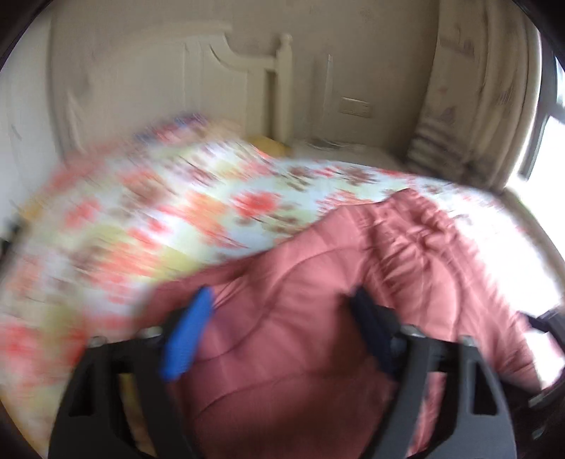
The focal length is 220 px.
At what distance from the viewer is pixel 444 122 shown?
2.149 feet

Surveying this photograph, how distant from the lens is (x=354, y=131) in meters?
1.030

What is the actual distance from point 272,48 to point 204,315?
114.4 centimetres

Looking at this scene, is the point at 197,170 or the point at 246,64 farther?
the point at 246,64

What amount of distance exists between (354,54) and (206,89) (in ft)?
2.505

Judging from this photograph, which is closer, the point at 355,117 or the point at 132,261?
the point at 132,261

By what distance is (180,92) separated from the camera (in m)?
0.874

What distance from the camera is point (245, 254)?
0.840 feet

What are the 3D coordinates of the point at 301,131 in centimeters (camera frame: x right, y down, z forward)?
(10.5, -52.3, 104.6)

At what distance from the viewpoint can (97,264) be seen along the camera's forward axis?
6.84 inches

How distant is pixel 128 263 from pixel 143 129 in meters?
1.201

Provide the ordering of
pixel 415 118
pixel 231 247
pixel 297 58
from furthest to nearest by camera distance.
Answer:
pixel 415 118
pixel 297 58
pixel 231 247

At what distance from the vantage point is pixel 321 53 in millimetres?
776

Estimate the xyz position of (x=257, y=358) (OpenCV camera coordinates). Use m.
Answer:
(-0.012, 0.064, 0.096)

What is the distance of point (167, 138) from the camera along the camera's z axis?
0.685 meters

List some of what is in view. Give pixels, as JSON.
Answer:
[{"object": "jacket", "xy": [317, 317]}]

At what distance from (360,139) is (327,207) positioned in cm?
92.4

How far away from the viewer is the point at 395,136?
1019mm
